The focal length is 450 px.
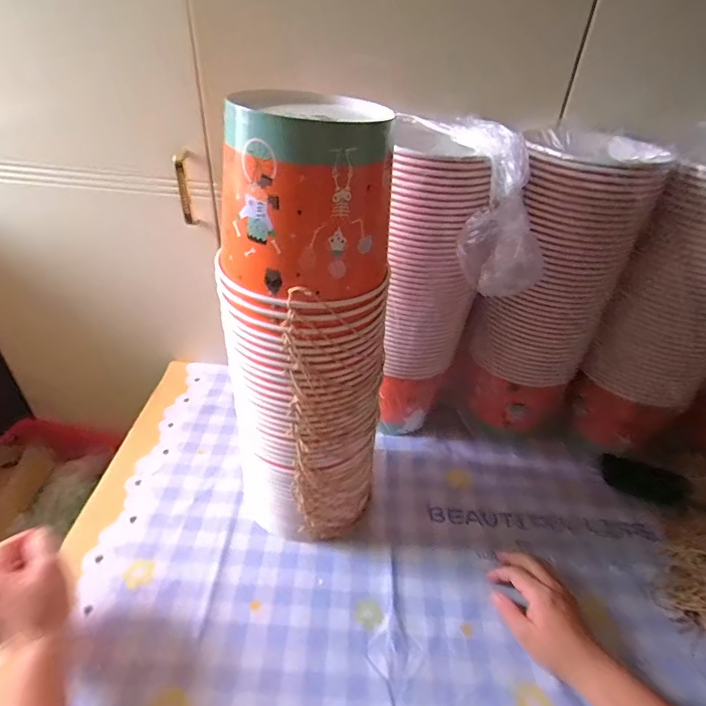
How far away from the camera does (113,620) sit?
484 millimetres

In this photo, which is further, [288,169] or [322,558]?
[322,558]

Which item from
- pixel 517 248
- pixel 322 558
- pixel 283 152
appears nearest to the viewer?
pixel 283 152

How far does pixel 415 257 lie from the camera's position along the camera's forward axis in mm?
524

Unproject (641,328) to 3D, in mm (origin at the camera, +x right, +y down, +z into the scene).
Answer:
(422, -35, 652)

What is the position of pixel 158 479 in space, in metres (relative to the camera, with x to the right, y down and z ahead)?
(-0.272, 0.177, 0.627)

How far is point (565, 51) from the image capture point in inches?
21.31

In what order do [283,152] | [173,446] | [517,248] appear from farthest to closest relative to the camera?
[173,446], [517,248], [283,152]

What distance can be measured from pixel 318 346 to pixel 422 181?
0.219 m

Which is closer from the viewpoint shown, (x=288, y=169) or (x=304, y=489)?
(x=288, y=169)

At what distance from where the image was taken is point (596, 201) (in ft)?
1.729

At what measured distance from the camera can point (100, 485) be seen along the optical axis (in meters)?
0.631

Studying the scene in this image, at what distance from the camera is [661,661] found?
19.91 inches

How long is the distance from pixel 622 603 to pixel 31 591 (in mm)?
644

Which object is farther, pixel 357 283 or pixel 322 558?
pixel 322 558

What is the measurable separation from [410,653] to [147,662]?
0.885ft

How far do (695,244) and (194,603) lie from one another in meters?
0.731

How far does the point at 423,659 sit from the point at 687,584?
35.3 centimetres

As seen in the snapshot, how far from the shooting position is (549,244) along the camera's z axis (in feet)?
1.868

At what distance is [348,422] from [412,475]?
25.1cm

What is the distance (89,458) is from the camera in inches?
35.71

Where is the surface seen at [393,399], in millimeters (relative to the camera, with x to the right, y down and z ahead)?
(62, 71, 688)

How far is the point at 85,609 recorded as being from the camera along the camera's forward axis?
1.606 feet
